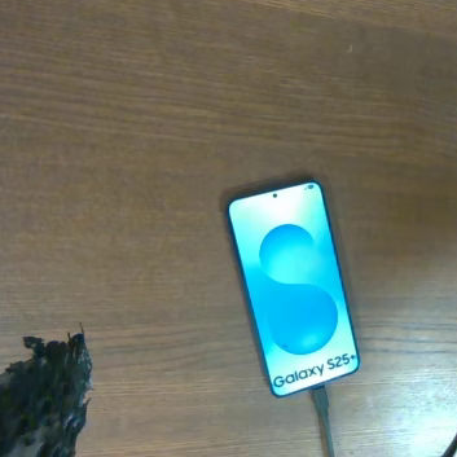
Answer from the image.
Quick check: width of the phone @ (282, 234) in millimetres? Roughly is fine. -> 73 millimetres
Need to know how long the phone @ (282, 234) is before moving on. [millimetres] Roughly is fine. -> 155 millimetres
